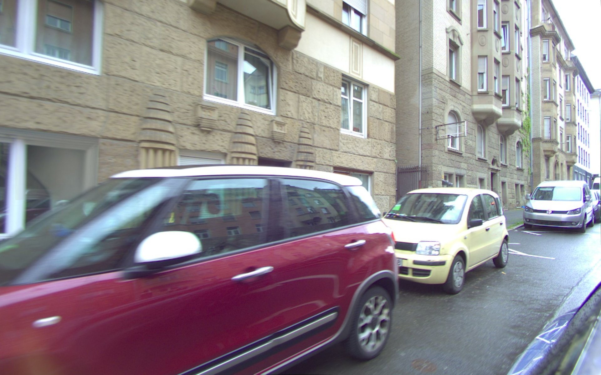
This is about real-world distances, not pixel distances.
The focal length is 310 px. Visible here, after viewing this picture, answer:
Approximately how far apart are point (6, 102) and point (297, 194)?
495cm

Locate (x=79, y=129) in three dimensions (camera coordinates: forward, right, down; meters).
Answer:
(5.09, -3.56, -0.86)

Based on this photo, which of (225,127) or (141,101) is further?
(225,127)

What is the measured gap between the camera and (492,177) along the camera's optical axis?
17772 mm

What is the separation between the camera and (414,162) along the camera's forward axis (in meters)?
14.0

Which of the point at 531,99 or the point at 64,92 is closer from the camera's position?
the point at 64,92

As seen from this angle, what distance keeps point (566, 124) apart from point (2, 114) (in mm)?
43233

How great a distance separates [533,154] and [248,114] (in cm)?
2862

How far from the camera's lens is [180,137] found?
6216 mm

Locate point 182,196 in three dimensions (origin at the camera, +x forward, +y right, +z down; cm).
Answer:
(176, -64, 7)

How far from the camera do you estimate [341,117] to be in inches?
376

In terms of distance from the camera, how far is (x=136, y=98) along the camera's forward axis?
570 centimetres

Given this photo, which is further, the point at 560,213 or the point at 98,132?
the point at 560,213

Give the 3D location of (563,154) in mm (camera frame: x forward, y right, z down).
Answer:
(31313, 26948, -2813)

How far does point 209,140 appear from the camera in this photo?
6634 millimetres

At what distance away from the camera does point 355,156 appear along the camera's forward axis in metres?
9.78

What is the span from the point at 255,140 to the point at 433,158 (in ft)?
30.4

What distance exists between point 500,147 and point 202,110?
1889 centimetres

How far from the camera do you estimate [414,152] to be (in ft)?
46.0

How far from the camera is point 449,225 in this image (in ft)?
15.3

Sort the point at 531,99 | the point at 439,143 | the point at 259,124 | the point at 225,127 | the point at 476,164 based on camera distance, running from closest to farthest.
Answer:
1. the point at 225,127
2. the point at 259,124
3. the point at 439,143
4. the point at 476,164
5. the point at 531,99

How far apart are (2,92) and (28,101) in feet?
0.96

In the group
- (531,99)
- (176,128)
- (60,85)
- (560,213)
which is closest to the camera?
(60,85)
